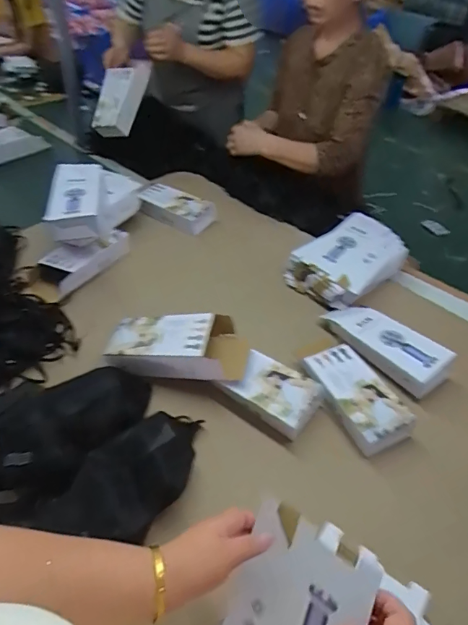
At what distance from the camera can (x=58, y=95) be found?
1506mm

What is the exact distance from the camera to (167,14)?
118.6 cm

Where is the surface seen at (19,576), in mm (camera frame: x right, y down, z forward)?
(-176, 216, 362)

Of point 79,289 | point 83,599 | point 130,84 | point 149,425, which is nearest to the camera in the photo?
point 83,599

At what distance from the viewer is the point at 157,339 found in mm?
767

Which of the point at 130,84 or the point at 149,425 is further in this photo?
the point at 130,84

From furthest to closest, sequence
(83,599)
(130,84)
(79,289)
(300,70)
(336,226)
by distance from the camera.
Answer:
(300,70), (130,84), (336,226), (79,289), (83,599)

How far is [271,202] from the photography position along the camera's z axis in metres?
1.176

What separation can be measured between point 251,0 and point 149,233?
743 millimetres

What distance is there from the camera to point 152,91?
1.323 metres

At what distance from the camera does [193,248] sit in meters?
1.062

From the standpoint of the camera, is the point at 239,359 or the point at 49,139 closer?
the point at 239,359

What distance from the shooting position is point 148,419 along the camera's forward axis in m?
0.671

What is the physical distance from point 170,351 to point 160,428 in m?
0.131

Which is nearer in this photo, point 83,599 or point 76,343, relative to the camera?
point 83,599

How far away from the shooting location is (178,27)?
1180 mm

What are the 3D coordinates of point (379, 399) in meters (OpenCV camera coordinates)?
(0.241, 0.144, 0.728)

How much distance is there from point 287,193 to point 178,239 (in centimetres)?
32.7

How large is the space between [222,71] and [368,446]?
112.6 centimetres

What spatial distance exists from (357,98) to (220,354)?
0.751 metres

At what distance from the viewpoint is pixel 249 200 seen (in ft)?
3.903

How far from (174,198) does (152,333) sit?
0.457 meters

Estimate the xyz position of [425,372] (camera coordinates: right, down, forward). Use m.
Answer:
(0.331, 0.104, 0.762)
